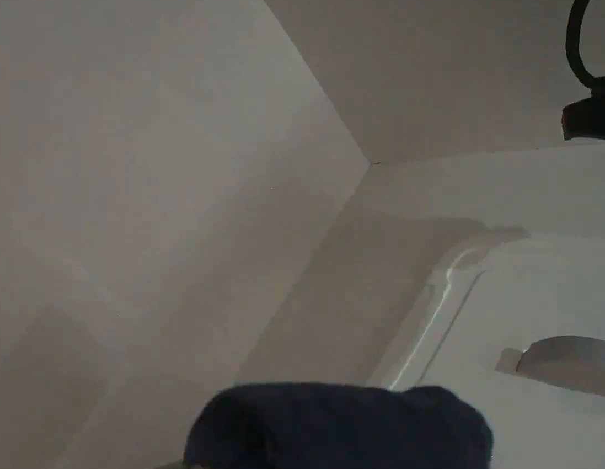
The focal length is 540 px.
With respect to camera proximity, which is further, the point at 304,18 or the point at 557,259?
the point at 304,18

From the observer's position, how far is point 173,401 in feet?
2.093

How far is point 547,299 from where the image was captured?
527mm

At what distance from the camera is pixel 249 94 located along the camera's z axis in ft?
2.374

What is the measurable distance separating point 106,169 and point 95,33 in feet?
0.482

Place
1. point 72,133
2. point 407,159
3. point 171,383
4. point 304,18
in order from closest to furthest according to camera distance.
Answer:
point 72,133, point 171,383, point 304,18, point 407,159

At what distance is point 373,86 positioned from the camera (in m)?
0.772

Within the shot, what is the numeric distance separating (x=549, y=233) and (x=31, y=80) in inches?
22.07

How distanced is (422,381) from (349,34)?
44.2cm

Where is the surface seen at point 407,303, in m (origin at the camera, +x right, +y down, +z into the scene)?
(0.123, 0.076, 0.636)

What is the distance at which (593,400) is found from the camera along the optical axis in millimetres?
433

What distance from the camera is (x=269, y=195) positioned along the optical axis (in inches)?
29.49

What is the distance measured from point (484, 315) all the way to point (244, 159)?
1.155 ft

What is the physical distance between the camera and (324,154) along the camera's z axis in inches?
32.44

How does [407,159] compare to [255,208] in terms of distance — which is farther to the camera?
[407,159]

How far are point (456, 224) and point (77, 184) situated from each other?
447 mm

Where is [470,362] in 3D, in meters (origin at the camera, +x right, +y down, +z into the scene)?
(0.162, 0.117, 0.520)

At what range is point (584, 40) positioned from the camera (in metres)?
0.575

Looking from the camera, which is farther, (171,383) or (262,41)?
(262,41)

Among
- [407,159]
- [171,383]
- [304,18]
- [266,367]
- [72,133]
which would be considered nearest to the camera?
[72,133]

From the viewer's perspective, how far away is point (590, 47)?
0.578 metres

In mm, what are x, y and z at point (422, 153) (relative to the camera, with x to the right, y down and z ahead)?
(173, -116, 819)

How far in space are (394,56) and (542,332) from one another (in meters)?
0.388
